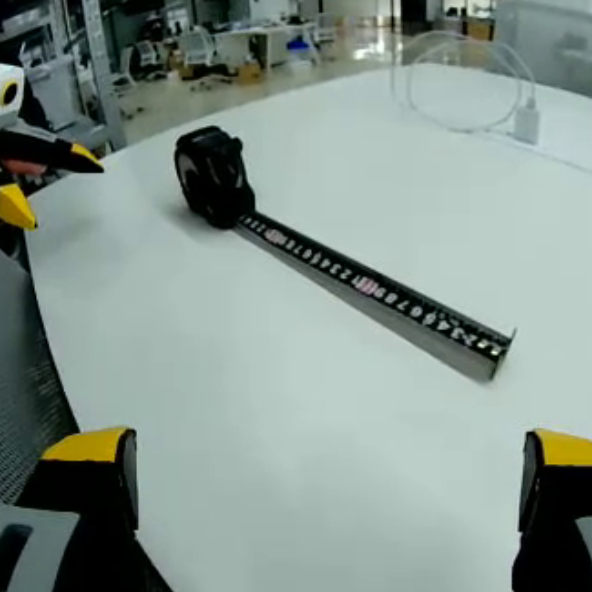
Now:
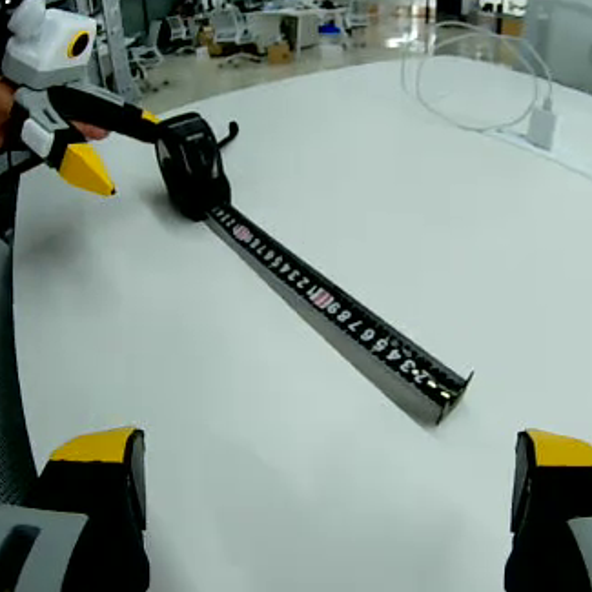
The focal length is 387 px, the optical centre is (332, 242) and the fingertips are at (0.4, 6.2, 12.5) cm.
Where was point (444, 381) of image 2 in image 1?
[492, 341]
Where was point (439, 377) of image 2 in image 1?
[487, 338]
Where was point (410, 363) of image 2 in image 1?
[459, 330]
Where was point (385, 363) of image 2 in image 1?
[437, 333]
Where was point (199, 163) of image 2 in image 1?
[227, 173]
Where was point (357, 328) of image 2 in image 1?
[406, 307]
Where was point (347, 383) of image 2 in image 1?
[397, 357]
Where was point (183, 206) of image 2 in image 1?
[210, 216]
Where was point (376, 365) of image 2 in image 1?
[428, 336]
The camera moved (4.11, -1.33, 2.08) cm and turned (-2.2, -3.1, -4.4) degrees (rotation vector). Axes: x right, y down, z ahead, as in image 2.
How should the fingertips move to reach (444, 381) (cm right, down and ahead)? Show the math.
In image 1: (492, 341)
Lens distortion: too large to triangulate
Depth: about 17.7 cm
Right of the camera: about 5.6 cm
Down from the camera: about 6.9 cm
Offset = (right, down, depth) - fingertips = (5.6, 6.9, 17.7) - (0.4, 6.2, 12.5) = (5.2, 0.7, 5.2) cm
If I closed now, would that point be between the fingertips? no
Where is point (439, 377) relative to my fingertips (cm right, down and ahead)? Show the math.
In image 1: (487, 338)
Lens distortion: too large to triangulate
Depth: about 17.9 cm
Right of the camera: about 5.4 cm
Down from the camera: about 6.7 cm
Offset = (right, down, depth) - fingertips = (5.4, 6.7, 17.9) - (0.4, 6.2, 12.5) = (5.0, 0.5, 5.4) cm
If I closed now, would that point be between the fingertips? no
